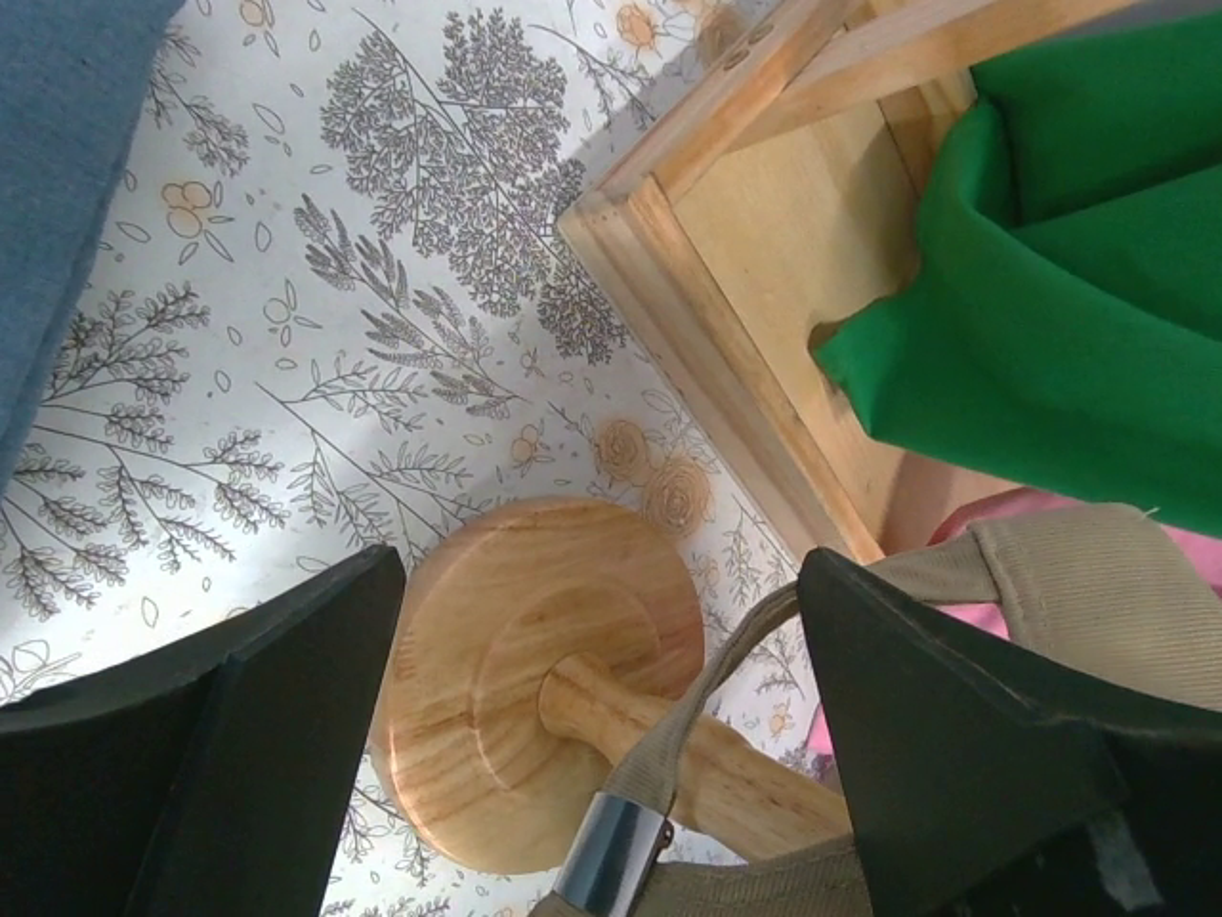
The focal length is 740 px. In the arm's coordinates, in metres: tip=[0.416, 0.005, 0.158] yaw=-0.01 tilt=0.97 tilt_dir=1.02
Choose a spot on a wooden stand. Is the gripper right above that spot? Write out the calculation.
Wooden stand: pixel (516, 650)
Where the gripper would land: (355, 489)
Offset right in the image ≈ 0.050 m
Offset up in the image ≈ -0.062 m
Image right, in the arm's axes = (cos(yaw), sin(yaw)) = (cos(-0.01), sin(-0.01)) = (1.000, -0.010)
Image up, in the arm's axes = (-sin(yaw), cos(yaw)) = (0.010, 1.000)
Move = offset right × image right + offset up × image up = 0.050 × (1.000, -0.010) + (-0.062) × (0.010, 1.000) = (0.049, -0.062) m
Goal = tip + move = (0.416, 0.005) + (0.049, -0.062) = (0.465, -0.057) m
Distance to move = √(0.049² + (-0.062)²) = 0.079 m
Lined up (within 0.02 m)? 0.079 ≥ 0.02, so no
